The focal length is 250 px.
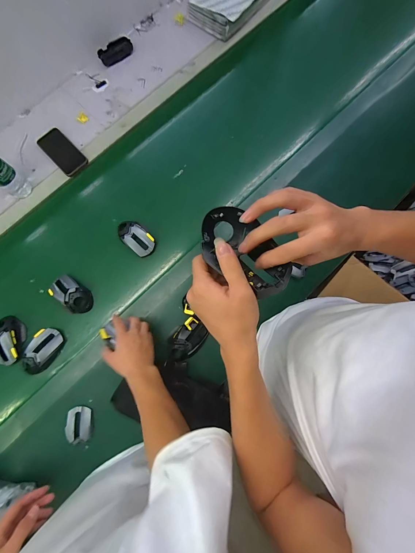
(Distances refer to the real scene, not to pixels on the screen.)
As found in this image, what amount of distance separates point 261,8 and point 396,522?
1.192 meters

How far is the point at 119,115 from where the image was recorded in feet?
2.429

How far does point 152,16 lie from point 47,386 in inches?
44.52

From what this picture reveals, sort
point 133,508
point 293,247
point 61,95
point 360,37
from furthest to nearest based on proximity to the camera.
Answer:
point 360,37
point 61,95
point 133,508
point 293,247

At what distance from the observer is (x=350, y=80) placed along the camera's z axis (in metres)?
1.341

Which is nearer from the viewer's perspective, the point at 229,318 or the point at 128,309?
the point at 229,318

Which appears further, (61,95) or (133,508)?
(61,95)

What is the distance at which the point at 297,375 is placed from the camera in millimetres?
352

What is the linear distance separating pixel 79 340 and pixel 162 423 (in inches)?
14.46

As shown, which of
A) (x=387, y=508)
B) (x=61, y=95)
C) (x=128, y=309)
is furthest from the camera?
(x=61, y=95)

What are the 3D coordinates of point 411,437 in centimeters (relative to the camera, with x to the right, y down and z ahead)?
(15.2, 12.0, 18.4)

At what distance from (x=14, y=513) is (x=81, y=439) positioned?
0.512ft

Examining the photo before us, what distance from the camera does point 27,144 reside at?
0.716 meters

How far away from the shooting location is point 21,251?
679mm

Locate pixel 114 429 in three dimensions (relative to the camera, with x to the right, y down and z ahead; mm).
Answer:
(-220, 364, 588)

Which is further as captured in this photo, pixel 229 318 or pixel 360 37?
pixel 360 37

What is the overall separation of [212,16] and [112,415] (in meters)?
1.134

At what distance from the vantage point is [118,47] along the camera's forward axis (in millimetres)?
768

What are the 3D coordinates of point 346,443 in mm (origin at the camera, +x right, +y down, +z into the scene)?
(126, 152, 225)

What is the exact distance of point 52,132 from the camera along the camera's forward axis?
2.358 feet

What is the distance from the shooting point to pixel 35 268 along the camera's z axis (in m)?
0.701

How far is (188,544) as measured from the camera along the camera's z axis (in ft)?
0.717

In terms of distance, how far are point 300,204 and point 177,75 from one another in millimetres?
754
